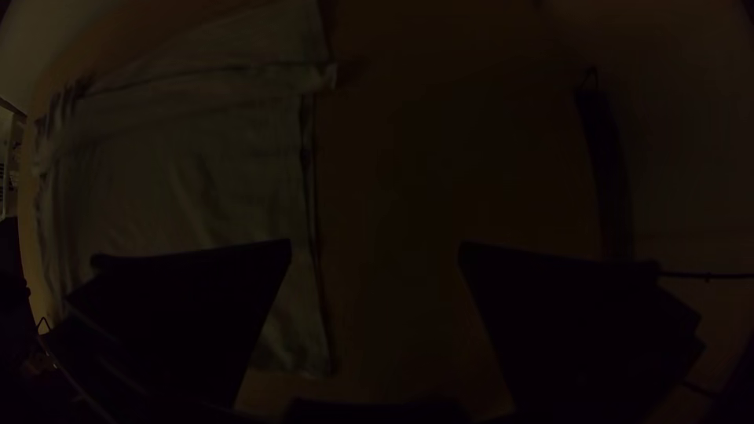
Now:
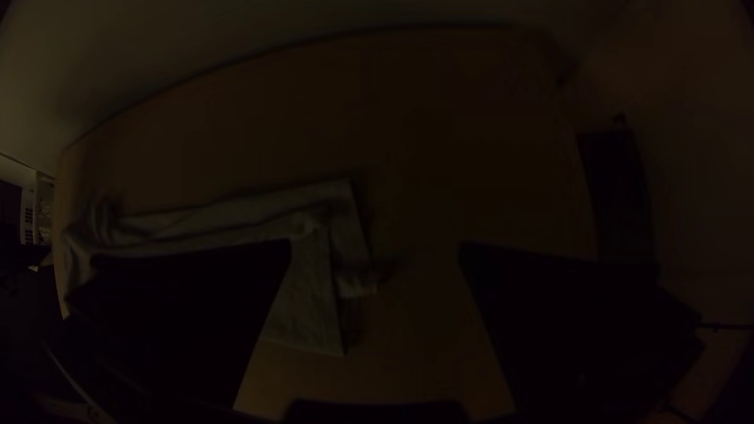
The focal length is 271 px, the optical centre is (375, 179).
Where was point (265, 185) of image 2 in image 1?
[240, 13]
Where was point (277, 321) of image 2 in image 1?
[222, 128]
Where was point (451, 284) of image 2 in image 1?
[418, 85]
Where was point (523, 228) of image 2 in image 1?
[490, 50]
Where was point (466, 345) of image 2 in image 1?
[444, 161]
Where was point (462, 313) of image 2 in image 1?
[434, 118]
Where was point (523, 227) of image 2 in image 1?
[489, 49]
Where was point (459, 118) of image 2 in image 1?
out of view
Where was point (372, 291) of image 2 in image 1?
[331, 84]
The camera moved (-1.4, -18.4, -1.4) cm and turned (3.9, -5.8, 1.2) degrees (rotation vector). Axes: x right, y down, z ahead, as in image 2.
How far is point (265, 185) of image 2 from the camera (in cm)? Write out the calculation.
Match in image 1: (240, 13)
Lens distortion: too large to triangulate
Depth: about 28.8 cm
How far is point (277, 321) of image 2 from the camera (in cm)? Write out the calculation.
Match in image 1: (222, 128)
Lens distortion: too large to triangulate
Depth: about 24.9 cm
